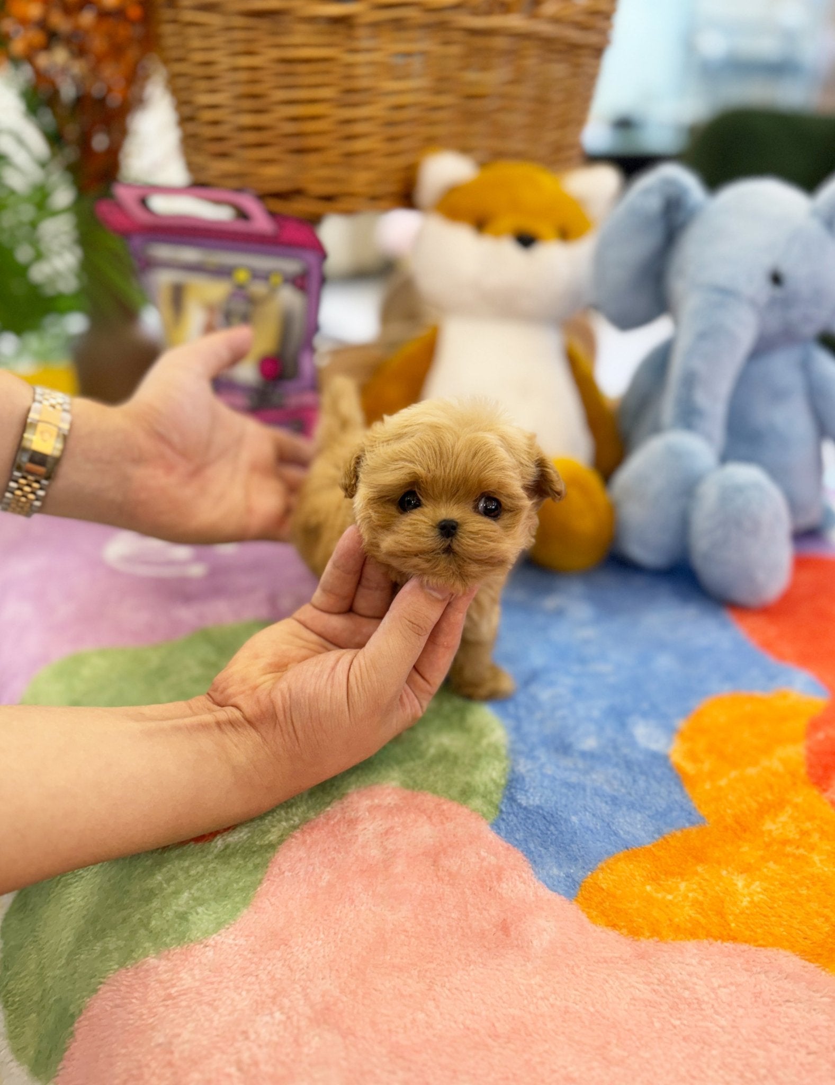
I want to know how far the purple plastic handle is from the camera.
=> 792 mm
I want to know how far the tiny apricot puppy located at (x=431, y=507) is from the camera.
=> 528 mm
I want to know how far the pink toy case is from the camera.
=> 845 mm
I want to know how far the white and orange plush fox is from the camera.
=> 818 mm
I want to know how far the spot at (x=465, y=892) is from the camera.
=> 523 mm
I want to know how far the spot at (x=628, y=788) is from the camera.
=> 583 mm
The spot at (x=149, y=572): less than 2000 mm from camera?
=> Yes
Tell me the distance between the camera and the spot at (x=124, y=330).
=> 1019 mm
